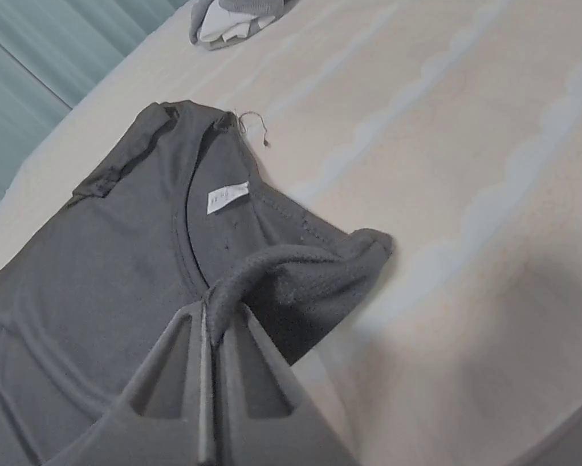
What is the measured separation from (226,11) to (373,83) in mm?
263

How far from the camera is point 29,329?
0.22 meters

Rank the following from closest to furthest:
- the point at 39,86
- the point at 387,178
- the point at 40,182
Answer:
the point at 387,178
the point at 40,182
the point at 39,86

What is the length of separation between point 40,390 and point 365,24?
392mm

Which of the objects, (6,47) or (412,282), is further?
(6,47)

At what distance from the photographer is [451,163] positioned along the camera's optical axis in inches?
5.13

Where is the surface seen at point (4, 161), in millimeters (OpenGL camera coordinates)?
(-1765, 344, -1243)

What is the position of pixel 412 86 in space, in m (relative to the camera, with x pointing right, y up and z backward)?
(0.075, 0.080, -0.159)

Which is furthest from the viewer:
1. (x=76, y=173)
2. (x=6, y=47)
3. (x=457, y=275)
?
(x=6, y=47)

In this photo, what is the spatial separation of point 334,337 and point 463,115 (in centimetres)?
11.8

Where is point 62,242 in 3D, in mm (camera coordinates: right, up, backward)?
(-255, -25, -278)

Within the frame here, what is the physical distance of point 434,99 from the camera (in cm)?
14.8

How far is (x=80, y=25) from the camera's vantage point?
3.076 feet

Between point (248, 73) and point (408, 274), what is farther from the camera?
point (248, 73)

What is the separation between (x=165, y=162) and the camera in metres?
0.24

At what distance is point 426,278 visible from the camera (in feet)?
0.38

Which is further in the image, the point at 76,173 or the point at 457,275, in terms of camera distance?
the point at 76,173

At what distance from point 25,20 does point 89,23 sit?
344mm

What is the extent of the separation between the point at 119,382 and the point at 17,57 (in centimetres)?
171.8

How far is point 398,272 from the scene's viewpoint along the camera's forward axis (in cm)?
12.3

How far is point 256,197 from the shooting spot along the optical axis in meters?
0.17

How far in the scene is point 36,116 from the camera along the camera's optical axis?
1149 millimetres

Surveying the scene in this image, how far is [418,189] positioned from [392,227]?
21mm
